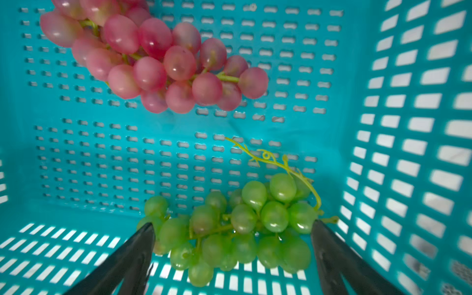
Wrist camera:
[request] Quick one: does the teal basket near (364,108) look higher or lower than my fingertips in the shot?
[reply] Higher
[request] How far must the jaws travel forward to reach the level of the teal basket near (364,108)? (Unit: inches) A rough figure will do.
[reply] About 2in
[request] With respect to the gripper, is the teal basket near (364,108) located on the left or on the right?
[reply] Right
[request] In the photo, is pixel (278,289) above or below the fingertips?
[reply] Below
